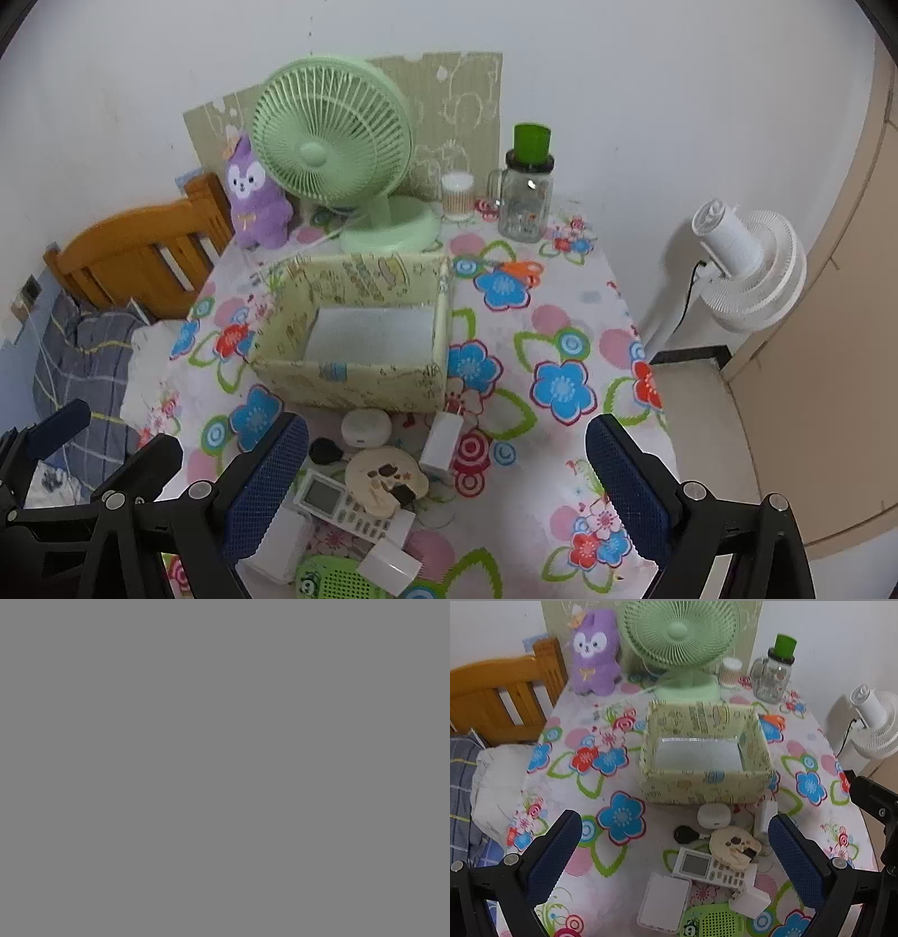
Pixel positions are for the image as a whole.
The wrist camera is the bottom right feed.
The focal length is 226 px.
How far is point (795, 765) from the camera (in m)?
0.434
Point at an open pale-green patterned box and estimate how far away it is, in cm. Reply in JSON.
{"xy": [708, 781], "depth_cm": 30.4}
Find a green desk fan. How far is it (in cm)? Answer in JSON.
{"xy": [682, 634], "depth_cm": 34.9}
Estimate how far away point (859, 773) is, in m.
1.156
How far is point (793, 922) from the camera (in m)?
0.233
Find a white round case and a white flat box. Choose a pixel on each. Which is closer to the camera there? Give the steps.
White round case: at (714, 816), depth ≈ 33.7 cm
White flat box: at (664, 903), depth ≈ 24.4 cm
Compare the depths: 24.4 < 33.7
Closer: white flat box
